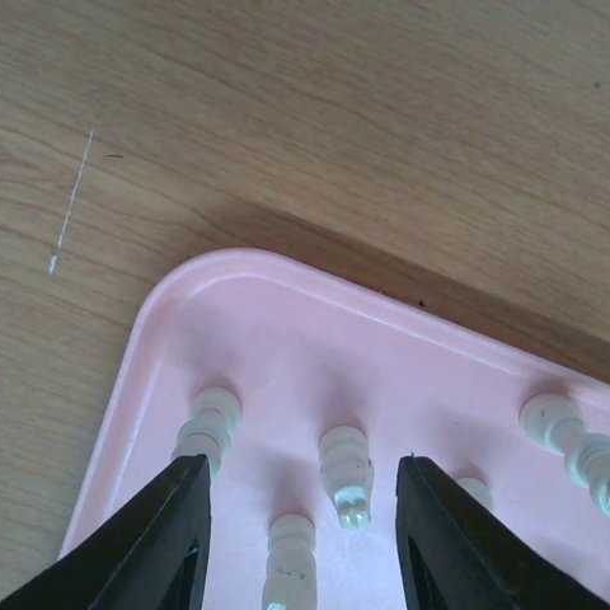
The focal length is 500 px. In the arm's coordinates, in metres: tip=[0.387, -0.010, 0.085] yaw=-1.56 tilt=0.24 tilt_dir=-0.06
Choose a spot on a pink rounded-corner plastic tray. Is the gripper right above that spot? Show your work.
Pink rounded-corner plastic tray: pixel (319, 352)
Going straight down, the gripper lands at: (301, 373)
Offset right in the image: about 0.005 m
Offset up in the image: about 0.007 m
Image right, in the arm's axes = (cos(yaw), sin(yaw)) = (cos(-1.56), sin(-1.56)) = (0.011, -1.000)
Image up, in the arm's axes = (-sin(yaw), cos(yaw)) = (1.000, 0.011)
Move = offset right * image right + offset up * image up = 0.005 * (0.011, -1.000) + 0.007 * (1.000, 0.011) = (0.007, -0.005) m
New position = tip + move = (0.387, -0.010) + (0.007, -0.005) = (0.394, -0.015) m
Distance to move = sqrt(0.007^2 + (-0.005)^2) = 0.009 m
Lined up (within 0.02 m)? 0.009 < 0.02, so yes
